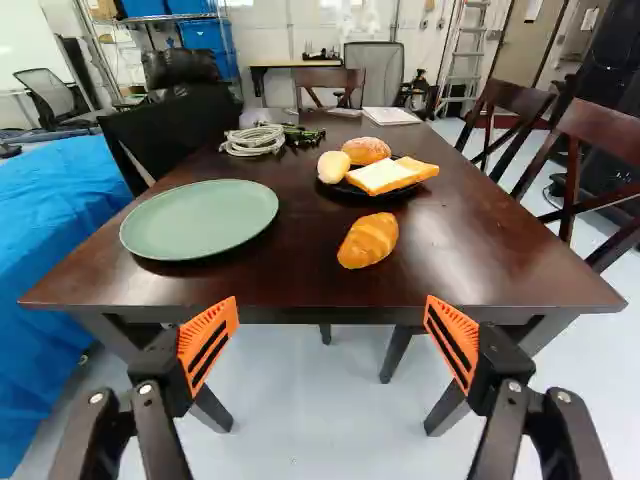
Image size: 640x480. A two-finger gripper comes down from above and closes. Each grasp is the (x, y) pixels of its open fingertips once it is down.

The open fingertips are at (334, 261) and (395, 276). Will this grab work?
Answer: No

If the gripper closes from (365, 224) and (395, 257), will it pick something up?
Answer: Yes

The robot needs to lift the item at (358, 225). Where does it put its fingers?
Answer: [[344, 237], [399, 248]]

